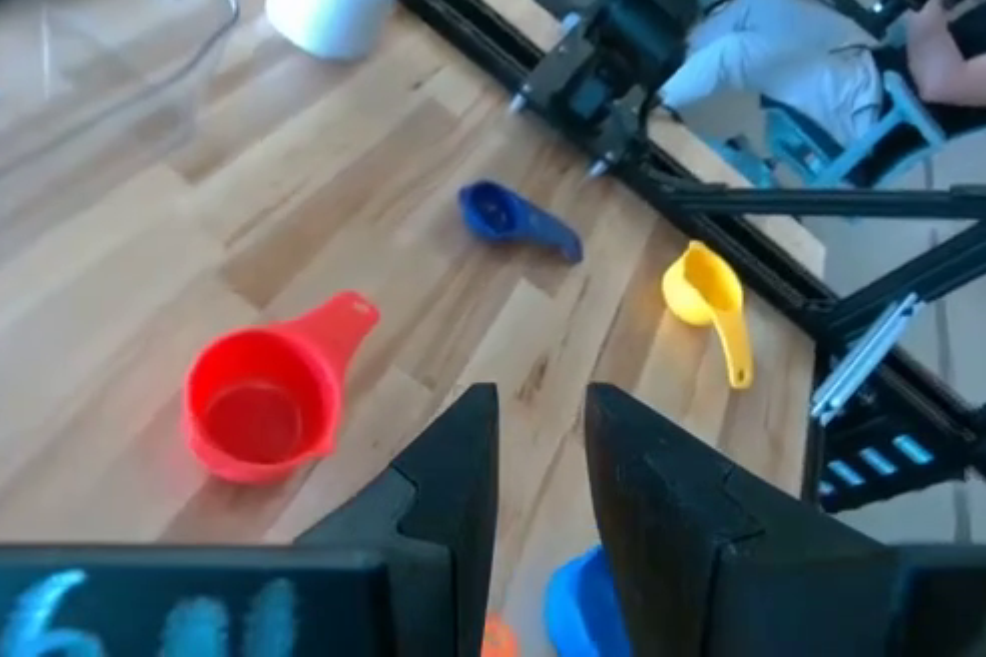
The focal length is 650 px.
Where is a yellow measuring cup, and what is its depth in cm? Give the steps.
Position in the image: (700, 279)
Edge pixels: (678, 260), (750, 351)
Span in the image = √((750 - 678)² + (351 - 260)²) = 116 px
Physical span ≈ 10.6 cm
Distance from the camera = focal length × physical span / span in the image = 650 × 10.6 / 116 = 59.4 cm
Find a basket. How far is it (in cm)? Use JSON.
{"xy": [19, 99], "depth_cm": 40.7}
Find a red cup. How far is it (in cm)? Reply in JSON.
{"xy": [269, 373], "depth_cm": 37.9}
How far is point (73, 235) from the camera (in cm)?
38.2
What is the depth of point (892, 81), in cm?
176.8
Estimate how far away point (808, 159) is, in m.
2.05
